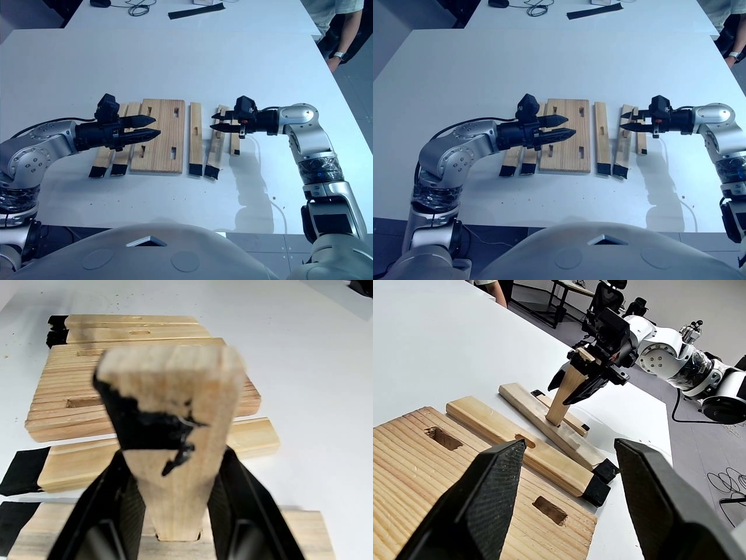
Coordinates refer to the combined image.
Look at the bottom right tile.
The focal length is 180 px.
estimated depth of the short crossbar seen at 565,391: 263 mm
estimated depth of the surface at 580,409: 377 mm
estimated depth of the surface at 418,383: 261 mm
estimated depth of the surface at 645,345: 278 mm
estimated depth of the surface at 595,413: 390 mm
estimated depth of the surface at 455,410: 224 mm
